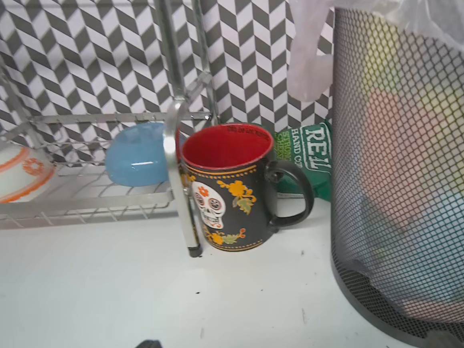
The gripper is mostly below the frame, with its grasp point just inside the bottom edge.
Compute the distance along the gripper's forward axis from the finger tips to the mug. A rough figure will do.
0.18 meters
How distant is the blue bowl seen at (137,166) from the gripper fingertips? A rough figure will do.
0.28 meters
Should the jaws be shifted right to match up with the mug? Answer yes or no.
no
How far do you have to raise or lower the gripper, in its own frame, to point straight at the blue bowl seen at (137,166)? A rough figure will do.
0.03 meters down
